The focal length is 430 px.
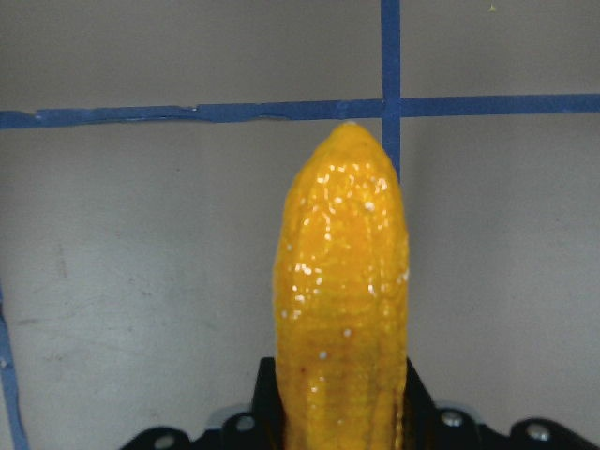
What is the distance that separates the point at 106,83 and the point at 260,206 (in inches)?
4.13

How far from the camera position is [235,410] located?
26.7 cm

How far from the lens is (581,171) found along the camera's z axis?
0.236 meters

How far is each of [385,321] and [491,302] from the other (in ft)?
0.448

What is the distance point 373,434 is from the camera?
0.140 metres

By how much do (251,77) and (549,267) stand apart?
19.8cm

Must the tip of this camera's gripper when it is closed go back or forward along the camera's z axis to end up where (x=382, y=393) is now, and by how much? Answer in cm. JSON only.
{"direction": "back", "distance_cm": 1.9}

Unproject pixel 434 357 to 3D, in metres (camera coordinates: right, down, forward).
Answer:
(0.077, 0.081, 0.258)

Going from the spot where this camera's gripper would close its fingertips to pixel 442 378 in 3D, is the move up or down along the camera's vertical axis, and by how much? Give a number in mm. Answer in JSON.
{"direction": "down", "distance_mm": 34}

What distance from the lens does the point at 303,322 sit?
0.138 m

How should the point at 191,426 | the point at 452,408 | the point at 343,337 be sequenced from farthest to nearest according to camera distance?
the point at 191,426 > the point at 343,337 > the point at 452,408

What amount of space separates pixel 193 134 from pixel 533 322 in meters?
0.223

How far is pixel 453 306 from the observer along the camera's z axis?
25.2 cm

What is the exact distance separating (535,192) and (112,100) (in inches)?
9.30

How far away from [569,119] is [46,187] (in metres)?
0.290

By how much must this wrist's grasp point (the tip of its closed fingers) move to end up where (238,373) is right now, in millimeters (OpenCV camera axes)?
(-52, 32, 103)

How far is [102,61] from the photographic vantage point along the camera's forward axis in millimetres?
229

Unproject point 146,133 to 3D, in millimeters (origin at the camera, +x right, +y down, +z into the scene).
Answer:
(-87, -48, 237)

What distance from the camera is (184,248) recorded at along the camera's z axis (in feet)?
0.816

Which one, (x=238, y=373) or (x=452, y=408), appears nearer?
(x=452, y=408)

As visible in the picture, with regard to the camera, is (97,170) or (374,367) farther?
(97,170)

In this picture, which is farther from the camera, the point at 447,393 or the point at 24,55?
the point at 447,393

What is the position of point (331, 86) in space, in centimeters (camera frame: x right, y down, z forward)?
(1.4, -7.2, 23.0)

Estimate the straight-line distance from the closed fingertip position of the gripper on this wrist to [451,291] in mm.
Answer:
118

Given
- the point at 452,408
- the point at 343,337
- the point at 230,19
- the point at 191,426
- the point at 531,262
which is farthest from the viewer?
the point at 191,426

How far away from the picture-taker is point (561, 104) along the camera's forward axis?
0.230 m

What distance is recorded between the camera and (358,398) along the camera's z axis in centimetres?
13.8
